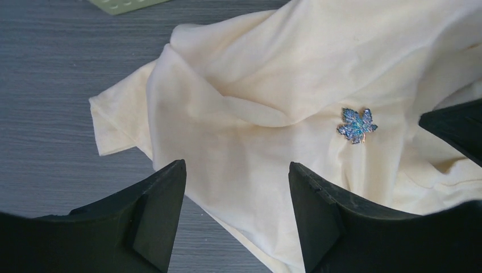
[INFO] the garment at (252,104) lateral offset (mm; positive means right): 13
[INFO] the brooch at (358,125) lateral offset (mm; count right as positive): 127
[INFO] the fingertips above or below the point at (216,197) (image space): above
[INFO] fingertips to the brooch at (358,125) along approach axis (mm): 92
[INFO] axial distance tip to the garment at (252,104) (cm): 7
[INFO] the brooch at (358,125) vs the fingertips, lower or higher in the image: higher
